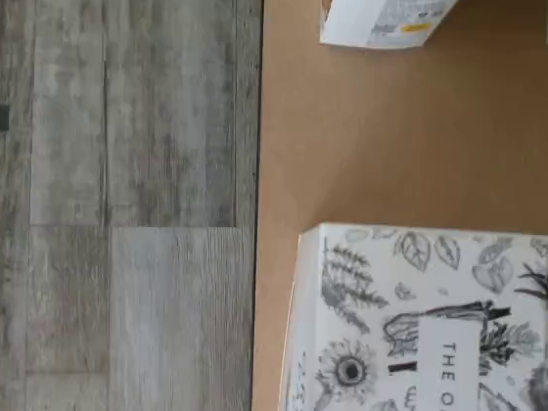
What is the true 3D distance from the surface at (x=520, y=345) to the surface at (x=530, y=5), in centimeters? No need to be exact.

26 centimeters

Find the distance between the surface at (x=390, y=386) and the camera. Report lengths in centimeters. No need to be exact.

14 centimeters

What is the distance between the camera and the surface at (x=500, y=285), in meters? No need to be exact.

0.14 meters

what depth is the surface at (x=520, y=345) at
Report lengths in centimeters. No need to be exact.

14 centimeters

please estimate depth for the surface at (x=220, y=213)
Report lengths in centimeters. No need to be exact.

40 centimeters

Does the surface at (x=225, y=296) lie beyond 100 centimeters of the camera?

no

